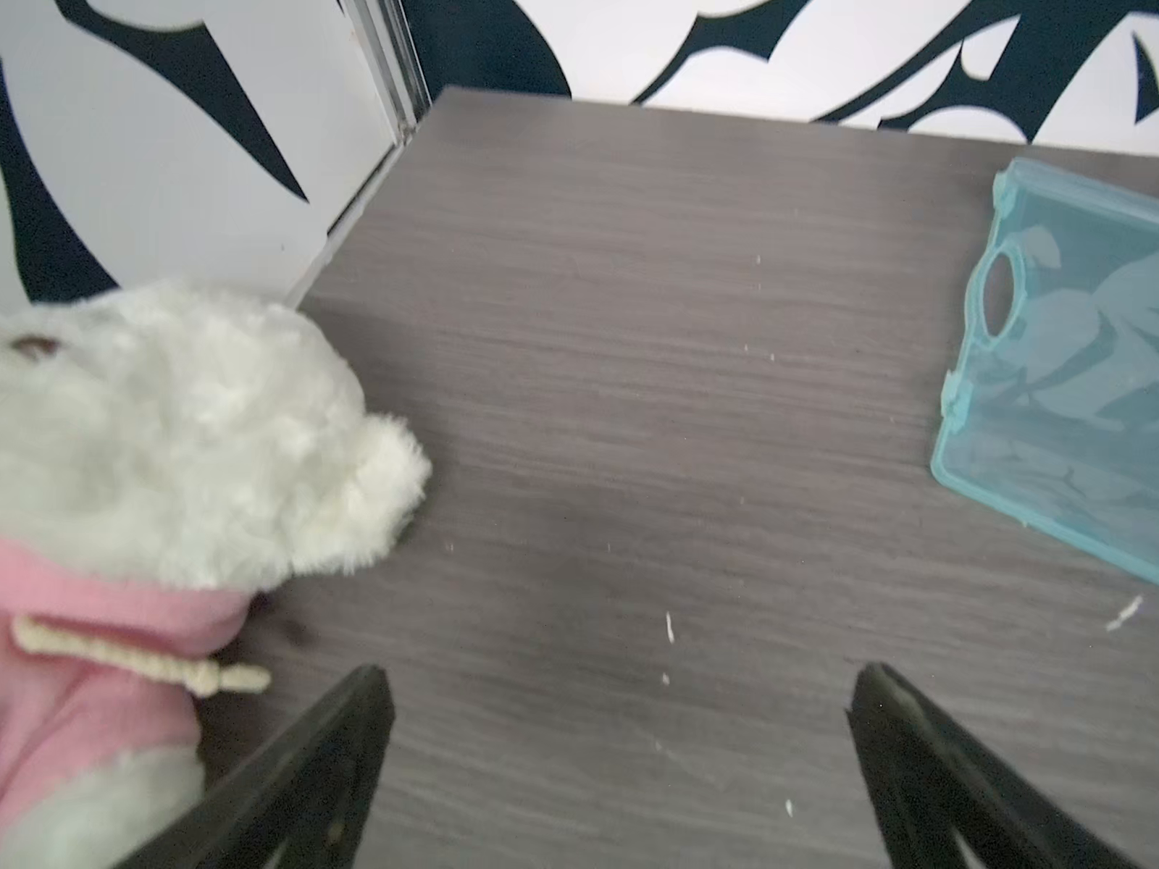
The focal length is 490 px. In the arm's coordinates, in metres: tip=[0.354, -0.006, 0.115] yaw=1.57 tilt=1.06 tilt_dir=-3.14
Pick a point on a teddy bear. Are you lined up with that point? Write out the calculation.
Teddy bear: pixel (130, 452)
Where the gripper would land, going straight down: (607, 729)
Error right in the image: about -0.144 m
Error up in the image: about 0.064 m
Image right, in the arm's axes = (cos(yaw), sin(yaw)) = (cos(1.57), sin(1.57)) = (0.001, 1.000)
Image up, in the arm's axes = (-sin(yaw), cos(yaw)) = (-1.000, 0.001)
Move = error right * image right + error up * image up = -0.144 * (0.001, 1.000) + 0.064 * (-1.000, 0.001) = (-0.064, -0.144) m
Target = tip + move = (0.354, -0.006) + (-0.064, -0.144) = (0.290, -0.150) m
Length of the move = sqrt((-0.064)^2 + (-0.144)^2) = 0.158 m
Lined up (within 0.02 m)? 0.158 >= 0.02, so no
